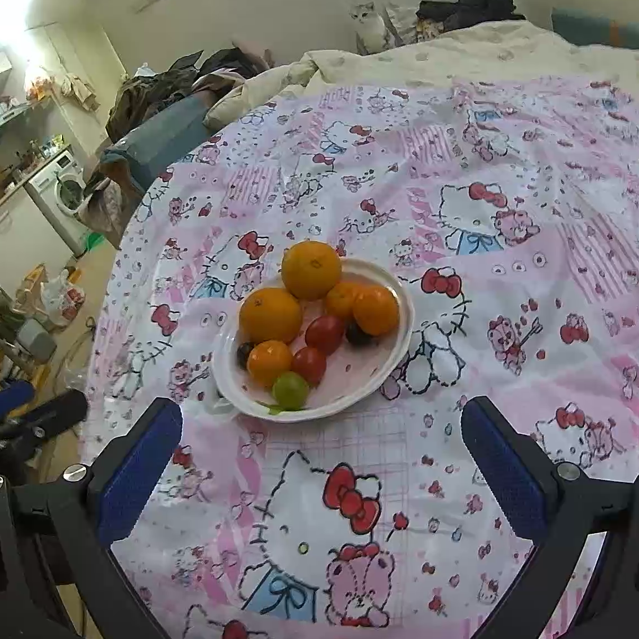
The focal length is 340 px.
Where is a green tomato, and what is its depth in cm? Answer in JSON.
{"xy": [290, 388], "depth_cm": 27.2}
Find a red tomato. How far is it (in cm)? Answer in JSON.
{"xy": [323, 333], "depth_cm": 31.1}
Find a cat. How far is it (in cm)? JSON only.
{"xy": [373, 35], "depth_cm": 104.2}
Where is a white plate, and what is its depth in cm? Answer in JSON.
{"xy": [354, 371], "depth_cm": 29.8}
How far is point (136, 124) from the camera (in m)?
0.81
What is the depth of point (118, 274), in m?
0.50
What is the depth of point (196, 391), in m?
0.33
